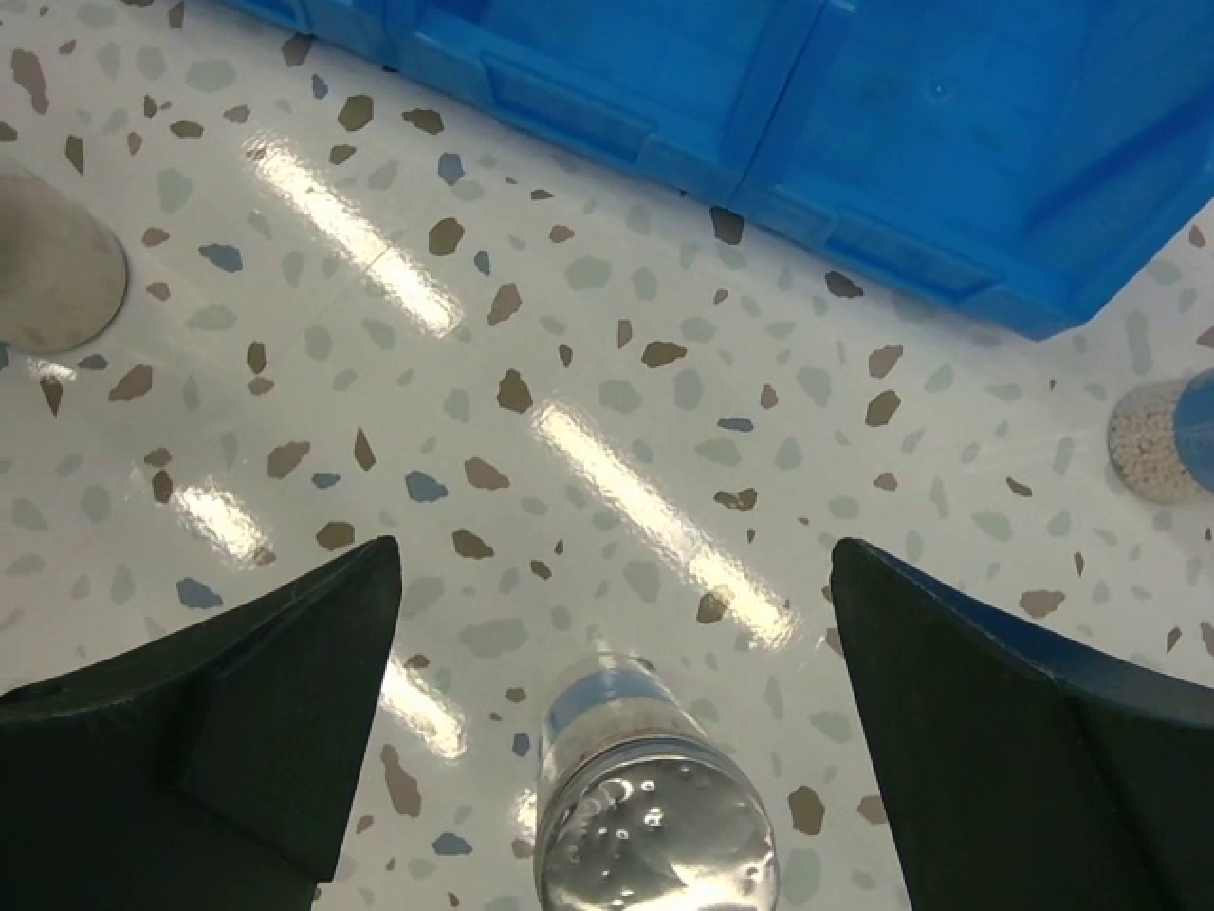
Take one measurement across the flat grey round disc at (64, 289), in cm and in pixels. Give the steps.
Physical size ≈ 6.2 cm
Edge pixels: (64, 196), (64, 352)
Apparent size = 352 − 196 = 156 px
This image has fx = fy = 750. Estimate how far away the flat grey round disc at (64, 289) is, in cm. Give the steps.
Depth = focal length × physical size ÷ apparent size = 750 × 6.2 ÷ 156 = 29.8 cm
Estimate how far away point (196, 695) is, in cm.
8.0
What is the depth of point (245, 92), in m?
0.333
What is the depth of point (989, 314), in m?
0.324
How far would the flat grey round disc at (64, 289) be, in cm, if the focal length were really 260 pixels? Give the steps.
Depth = focal length × physical size ÷ apparent size = 260 × 6.2 ÷ 156 = 10.3 cm
